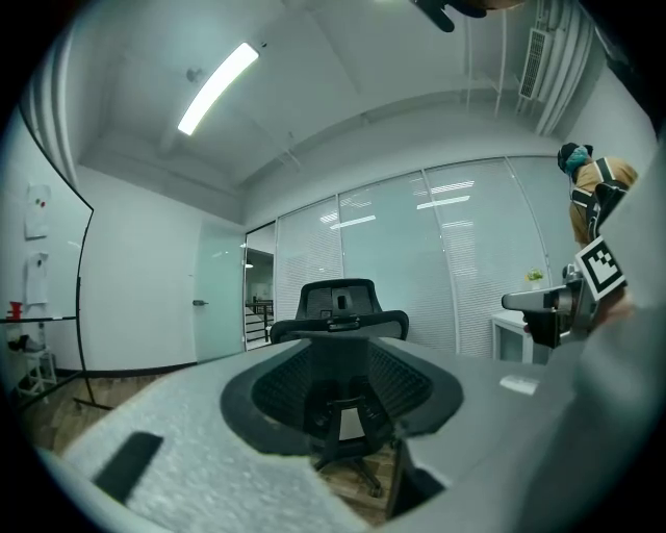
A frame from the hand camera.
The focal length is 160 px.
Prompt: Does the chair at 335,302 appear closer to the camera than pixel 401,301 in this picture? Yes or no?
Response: yes

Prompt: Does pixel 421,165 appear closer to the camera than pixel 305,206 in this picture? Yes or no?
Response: yes

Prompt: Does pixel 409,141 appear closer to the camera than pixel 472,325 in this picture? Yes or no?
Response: no

